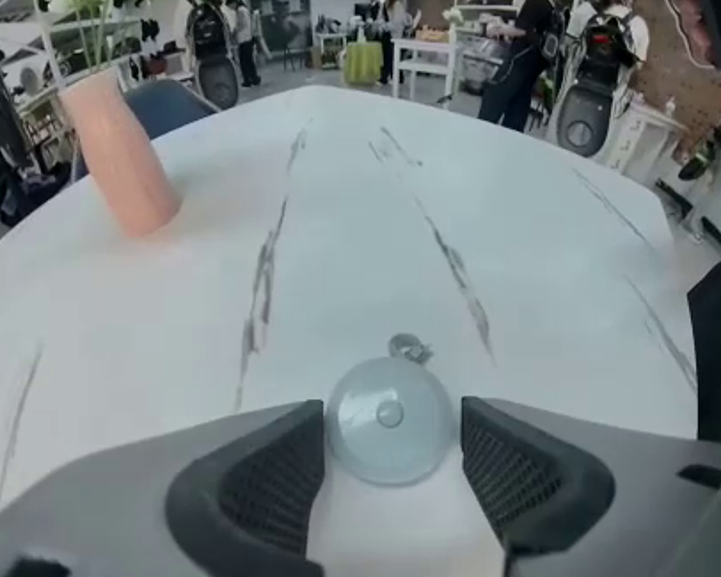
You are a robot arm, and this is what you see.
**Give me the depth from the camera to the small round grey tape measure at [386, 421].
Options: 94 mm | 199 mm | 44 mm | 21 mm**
94 mm

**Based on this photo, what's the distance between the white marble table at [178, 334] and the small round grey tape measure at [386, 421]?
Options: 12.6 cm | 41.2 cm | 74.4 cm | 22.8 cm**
12.6 cm

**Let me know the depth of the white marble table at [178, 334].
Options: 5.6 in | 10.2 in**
5.6 in

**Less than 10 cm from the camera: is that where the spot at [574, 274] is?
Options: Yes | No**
No

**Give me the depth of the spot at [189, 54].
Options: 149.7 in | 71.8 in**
71.8 in

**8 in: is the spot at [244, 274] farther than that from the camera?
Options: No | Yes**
No

